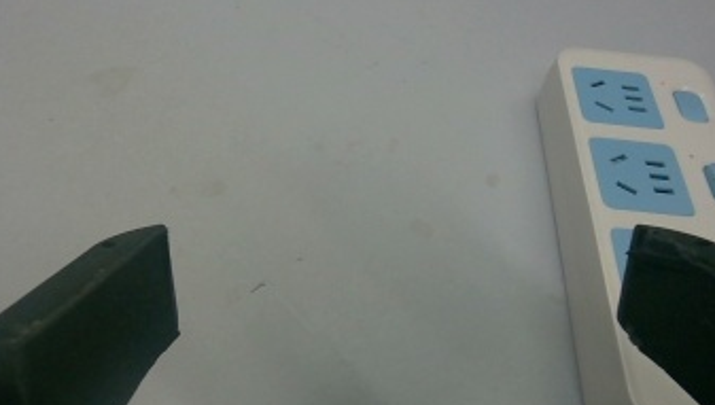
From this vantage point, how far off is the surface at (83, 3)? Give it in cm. ~26.2 centimetres
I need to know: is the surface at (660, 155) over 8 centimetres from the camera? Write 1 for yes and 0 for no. 1
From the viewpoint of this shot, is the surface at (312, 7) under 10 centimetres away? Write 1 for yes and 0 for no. 0
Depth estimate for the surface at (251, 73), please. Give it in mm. ~237 millimetres
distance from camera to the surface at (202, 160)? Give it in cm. ~20.6 centimetres
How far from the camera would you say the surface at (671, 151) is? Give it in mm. ~184 millimetres
